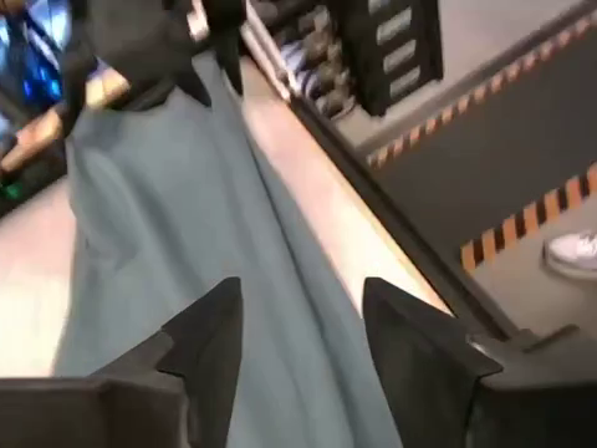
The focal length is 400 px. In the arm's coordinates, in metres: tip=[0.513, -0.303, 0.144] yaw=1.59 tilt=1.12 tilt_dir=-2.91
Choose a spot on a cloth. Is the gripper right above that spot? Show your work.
Cloth: at (185, 213)
Going straight down, the gripper lands at: (395, 429)
Offset right in the picture ≈ -0.142 m
Offset up in the picture ≈ 0.193 m
Picture right, in the arm's axes = (cos(yaw), sin(yaw)) = (cos(1.59), sin(1.59)) = (-0.019, 1.000)
Picture up, in the arm's axes = (-sin(yaw), cos(yaw)) = (-1.000, -0.019)
Move = offset right × picture right + offset up × picture up = -0.142 × (-0.019, 1.000) + 0.193 × (-1.000, -0.019) = (-0.190, -0.146) m
Target = tip + move = (0.513, -0.303) + (-0.190, -0.146) = (0.323, -0.449) m
Length of the move = √((-0.190)² + (-0.146)²) = 0.240 m
Lined up (within 0.02 m)? 0.240 ≥ 0.02, so no
